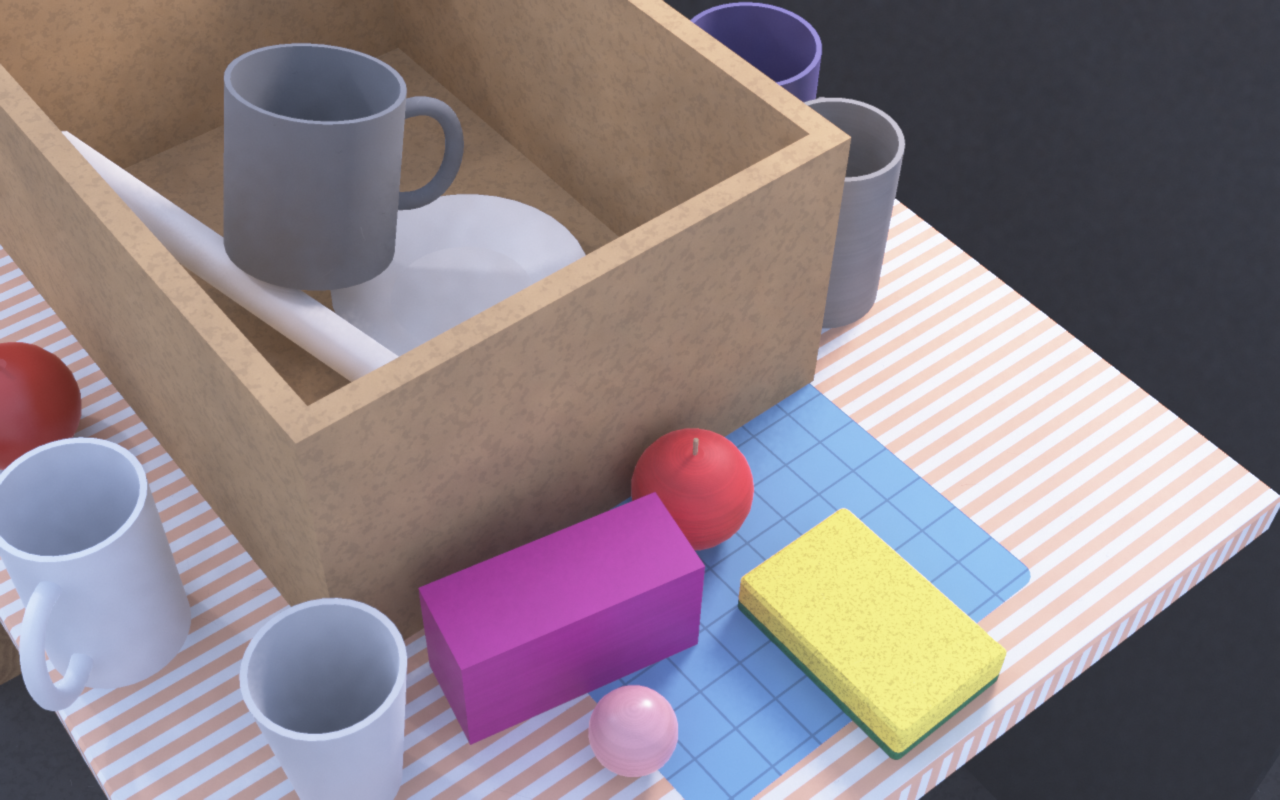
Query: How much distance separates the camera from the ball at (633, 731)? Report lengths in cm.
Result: The ball at (633, 731) has a depth from the camera of 68.6 cm.
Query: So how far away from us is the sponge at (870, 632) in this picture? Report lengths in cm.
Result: The camera is separated from the sponge at (870, 632) by 73.8 cm.
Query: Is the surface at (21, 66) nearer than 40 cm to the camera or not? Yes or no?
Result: No.
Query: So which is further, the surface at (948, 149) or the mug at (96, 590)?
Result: Depth comparison of the surface at (948, 149) and the mug at (96, 590): the farther is the surface at (948, 149).
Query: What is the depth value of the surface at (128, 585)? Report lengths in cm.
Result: The distance between the camera and the surface at (128, 585) comes out to 69.3 cm.
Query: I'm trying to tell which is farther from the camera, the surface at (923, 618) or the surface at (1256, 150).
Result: Between the surface at (923, 618) and the surface at (1256, 150), the one lying at greater depth is the surface at (1256, 150).
